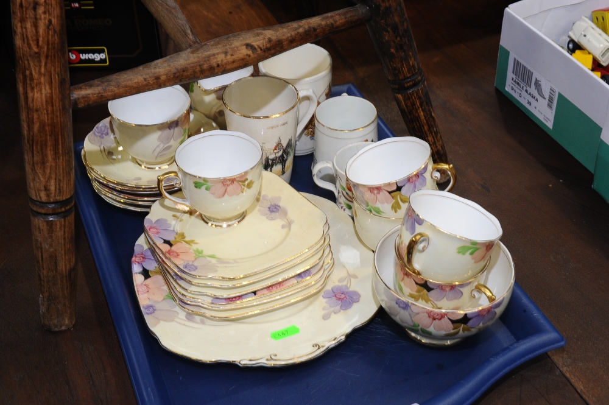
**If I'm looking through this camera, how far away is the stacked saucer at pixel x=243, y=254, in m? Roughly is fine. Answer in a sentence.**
It's roughly 0.83 metres from the lens.

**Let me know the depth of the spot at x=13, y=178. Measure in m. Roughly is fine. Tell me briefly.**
1.01 metres, roughly.

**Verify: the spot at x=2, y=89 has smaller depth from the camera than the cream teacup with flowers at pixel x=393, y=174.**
no

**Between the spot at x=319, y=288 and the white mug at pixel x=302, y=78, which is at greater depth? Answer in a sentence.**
The more distant is the white mug at pixel x=302, y=78.

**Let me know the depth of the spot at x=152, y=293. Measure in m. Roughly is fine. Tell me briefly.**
0.83 metres.

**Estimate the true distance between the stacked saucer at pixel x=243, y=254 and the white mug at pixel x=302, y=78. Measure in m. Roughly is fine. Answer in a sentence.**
That's roughly 0.23 metres.

